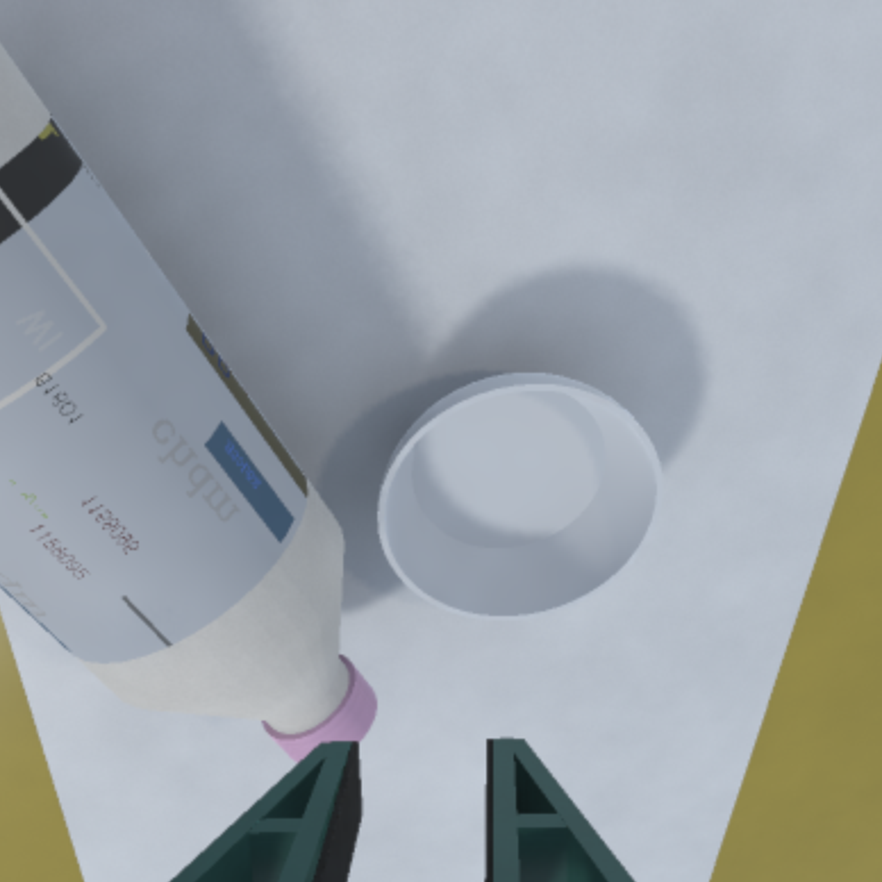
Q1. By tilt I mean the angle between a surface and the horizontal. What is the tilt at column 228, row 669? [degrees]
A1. 11

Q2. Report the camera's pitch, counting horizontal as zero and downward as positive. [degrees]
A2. 58

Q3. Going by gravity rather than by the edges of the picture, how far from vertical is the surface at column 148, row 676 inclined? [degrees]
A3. 74

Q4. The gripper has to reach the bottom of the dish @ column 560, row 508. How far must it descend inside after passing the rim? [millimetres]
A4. 20

